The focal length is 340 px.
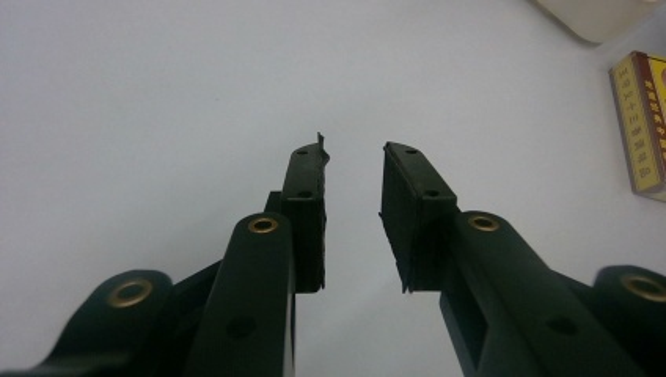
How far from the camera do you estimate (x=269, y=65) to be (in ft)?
0.791

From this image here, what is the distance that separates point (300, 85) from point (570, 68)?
0.234 m

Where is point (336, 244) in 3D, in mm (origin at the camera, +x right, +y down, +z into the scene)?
(2, 32, 196)

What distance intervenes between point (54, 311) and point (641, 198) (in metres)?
0.368

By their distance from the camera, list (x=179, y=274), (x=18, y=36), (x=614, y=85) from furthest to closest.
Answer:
(x=614, y=85) > (x=18, y=36) > (x=179, y=274)

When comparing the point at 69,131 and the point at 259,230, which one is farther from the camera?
the point at 69,131

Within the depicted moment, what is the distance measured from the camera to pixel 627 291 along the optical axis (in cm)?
6.1

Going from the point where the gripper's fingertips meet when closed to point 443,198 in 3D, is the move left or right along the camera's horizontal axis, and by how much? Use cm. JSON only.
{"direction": "right", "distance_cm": 2.2}

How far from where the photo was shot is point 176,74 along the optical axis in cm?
22.6

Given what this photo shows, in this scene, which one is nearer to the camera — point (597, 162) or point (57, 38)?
point (57, 38)

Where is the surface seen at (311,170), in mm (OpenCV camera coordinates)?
(-6, -5, 98)

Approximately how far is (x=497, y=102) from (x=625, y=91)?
0.109 meters

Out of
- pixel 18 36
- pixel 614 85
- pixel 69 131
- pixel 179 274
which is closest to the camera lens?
pixel 179 274

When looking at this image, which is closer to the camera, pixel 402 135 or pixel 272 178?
pixel 272 178

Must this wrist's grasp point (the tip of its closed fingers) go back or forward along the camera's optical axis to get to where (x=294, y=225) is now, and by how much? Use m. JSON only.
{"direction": "back", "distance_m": 0.023}

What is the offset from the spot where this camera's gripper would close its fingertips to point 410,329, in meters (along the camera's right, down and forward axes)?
(0.037, 0.080, 0.075)

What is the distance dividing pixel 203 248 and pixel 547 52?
0.316 meters

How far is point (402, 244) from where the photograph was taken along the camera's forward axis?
0.093 m

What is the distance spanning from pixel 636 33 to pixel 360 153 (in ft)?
1.034

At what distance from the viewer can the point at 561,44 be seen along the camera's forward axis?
0.984 ft

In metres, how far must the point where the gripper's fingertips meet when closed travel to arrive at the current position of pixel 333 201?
0.100

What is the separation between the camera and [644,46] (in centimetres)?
31.7

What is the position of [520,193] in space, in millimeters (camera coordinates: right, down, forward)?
(127, 4, 230)

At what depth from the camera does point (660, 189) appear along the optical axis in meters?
0.233

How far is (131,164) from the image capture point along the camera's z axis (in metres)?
0.196

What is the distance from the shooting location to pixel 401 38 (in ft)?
0.895

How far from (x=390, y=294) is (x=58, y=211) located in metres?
0.183
